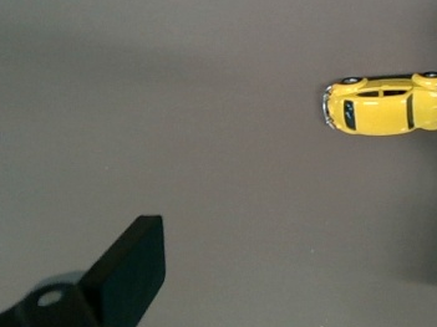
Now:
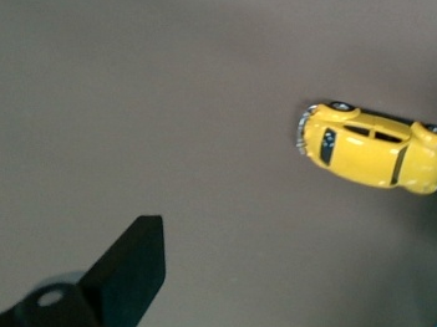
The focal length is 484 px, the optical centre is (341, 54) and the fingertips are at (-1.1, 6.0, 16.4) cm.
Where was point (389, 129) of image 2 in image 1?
[393, 86]
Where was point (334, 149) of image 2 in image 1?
[355, 115]
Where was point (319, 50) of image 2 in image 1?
[319, 41]
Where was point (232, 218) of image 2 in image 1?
[293, 197]
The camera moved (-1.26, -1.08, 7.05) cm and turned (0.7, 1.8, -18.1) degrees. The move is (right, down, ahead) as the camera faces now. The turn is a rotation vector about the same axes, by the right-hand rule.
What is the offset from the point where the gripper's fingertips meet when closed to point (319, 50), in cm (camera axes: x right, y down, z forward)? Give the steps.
In image 1: (319, 41)
Lens distortion: small
Without the rotation = (319, 41) rotated by (-0.7, -1.8, 18.1) degrees = (308, 38)
Parallax in y = 38 - 50 = -12 px
Pixels from centre = 38 - 54 = -16 px
Depth = (focal length · move down - pixels from centre · move ahead) / parallax = (484 · (-1.08) - (-16) · 7.05) / (-12) = (-522.72 - (-112.8)) / (-12) = -409.92 / (-12) = 34.2 cm
Right of the camera = (x - centre x) · depth / focal length = (319 - 341) · 34.2 / 484 = -1.6 cm
Down from the camera = (y - centre y) · depth / focal length = (50 - 54) · 34.2 / 484 = -0.3 cm
From the fingertips = (right, down, depth) - fingertips = (-1.6, -0.3, 34.2) - (-1.1, 6.0, 16.4) = (-0.5, -6.3, 17.8) cm
Would the fingertips close on that exact spot? no
